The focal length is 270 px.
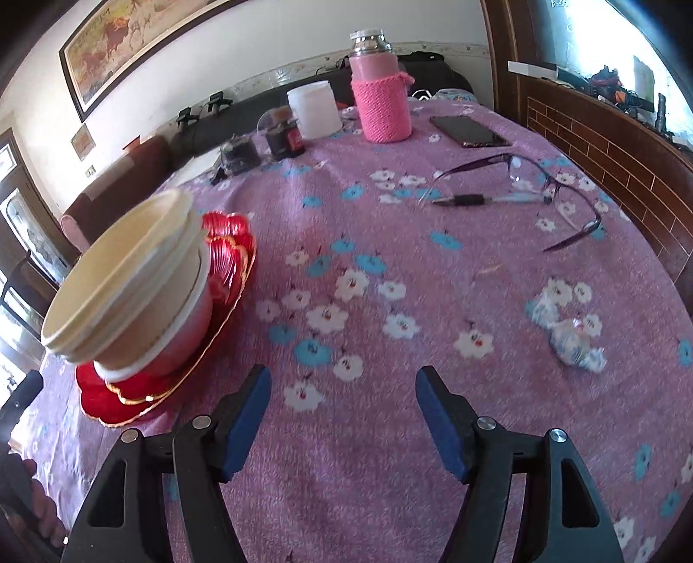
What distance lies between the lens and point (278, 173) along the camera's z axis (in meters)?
0.351

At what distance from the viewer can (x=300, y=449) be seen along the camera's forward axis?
0.122 metres

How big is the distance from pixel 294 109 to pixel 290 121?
0.177 ft

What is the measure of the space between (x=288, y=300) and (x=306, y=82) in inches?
60.09

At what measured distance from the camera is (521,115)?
34.12 inches

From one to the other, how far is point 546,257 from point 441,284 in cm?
9.5

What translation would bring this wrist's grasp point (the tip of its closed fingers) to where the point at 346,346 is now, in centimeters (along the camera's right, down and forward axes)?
(0.1, -0.8, 2.8)

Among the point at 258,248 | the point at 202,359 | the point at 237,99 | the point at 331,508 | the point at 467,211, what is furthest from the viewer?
the point at 237,99

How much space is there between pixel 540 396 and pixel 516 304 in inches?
2.45

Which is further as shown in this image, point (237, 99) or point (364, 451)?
point (237, 99)

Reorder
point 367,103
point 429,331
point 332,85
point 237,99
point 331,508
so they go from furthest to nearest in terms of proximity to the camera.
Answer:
point 237,99 → point 332,85 → point 367,103 → point 429,331 → point 331,508

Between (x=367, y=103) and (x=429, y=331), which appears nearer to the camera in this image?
(x=429, y=331)

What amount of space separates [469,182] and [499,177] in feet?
0.143

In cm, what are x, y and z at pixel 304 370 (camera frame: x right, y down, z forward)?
(-2.2, 4.2, 15.2)

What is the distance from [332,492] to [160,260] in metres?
0.137

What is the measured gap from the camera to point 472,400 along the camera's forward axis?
0.384 ft

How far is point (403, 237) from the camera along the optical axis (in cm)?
20.6

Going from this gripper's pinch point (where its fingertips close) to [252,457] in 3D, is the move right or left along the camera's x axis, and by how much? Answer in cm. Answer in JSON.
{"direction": "left", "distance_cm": 5.1}

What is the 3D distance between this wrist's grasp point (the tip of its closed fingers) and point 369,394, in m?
0.020

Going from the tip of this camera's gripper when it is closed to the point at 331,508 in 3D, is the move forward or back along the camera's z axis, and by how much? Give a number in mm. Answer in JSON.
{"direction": "back", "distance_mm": 31}

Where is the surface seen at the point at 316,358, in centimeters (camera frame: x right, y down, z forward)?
(-1.5, 3.6, 15.5)

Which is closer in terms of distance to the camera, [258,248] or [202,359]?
[202,359]

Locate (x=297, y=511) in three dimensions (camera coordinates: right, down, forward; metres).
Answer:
(-0.022, 0.105, 0.099)

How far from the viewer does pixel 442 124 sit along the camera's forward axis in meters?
0.349

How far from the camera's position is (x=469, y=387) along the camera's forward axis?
12.2 centimetres

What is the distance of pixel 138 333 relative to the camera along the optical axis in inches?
4.39

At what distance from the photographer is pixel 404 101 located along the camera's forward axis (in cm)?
30.1
